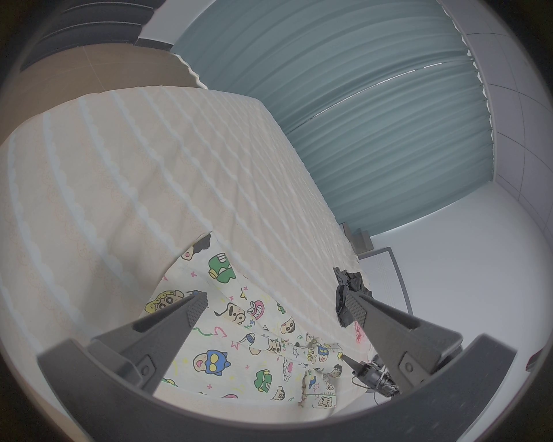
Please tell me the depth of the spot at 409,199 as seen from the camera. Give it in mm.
Depth: 1412 mm.

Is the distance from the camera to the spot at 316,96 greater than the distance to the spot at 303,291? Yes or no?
yes

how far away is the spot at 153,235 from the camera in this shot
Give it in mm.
Around 172 mm.

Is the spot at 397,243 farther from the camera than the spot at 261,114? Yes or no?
yes

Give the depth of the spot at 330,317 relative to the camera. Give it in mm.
532 mm.

